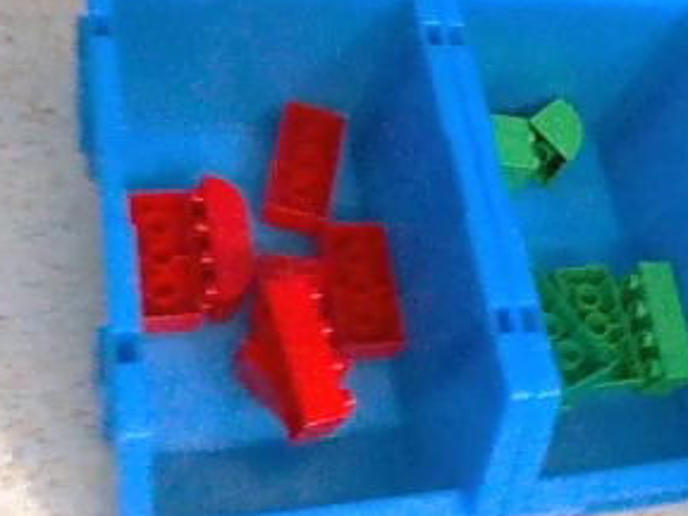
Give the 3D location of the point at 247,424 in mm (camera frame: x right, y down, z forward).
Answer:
(-44, 76, 425)

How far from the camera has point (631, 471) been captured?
15.89 inches

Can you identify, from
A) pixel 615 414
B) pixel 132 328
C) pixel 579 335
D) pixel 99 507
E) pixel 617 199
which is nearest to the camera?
pixel 132 328

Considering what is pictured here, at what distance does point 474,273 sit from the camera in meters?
0.369

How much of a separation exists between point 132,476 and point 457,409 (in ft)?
0.461

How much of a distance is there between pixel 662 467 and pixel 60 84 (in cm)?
34.7

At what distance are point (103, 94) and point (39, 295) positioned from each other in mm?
119

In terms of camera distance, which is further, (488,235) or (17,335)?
(17,335)

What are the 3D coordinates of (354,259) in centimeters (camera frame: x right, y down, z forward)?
(0.5, 0.1, 45.0)

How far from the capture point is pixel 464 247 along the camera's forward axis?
0.376 m

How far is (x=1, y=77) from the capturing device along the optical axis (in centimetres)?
47.4

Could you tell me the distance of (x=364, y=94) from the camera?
473mm

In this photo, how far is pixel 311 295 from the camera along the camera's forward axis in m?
0.393

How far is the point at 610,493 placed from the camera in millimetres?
398

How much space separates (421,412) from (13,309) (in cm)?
19.2

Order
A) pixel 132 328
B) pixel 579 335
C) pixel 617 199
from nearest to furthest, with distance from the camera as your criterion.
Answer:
1. pixel 132 328
2. pixel 579 335
3. pixel 617 199

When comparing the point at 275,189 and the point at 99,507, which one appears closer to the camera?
the point at 99,507

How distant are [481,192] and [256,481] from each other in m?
0.162

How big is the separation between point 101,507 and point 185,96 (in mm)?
198

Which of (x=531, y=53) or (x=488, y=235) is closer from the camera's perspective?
(x=488, y=235)

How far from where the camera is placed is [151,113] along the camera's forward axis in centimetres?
46.7

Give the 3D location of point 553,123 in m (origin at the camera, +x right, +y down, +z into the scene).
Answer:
(0.114, -0.073, 0.507)

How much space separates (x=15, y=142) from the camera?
460 mm
